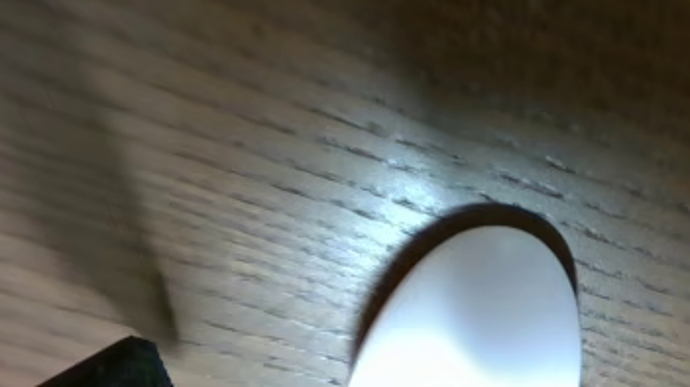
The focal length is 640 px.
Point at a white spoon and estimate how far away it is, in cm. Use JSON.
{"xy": [462, 386], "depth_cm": 9.1}
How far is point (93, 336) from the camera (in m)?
0.102
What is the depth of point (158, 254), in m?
0.093
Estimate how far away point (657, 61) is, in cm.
7.5
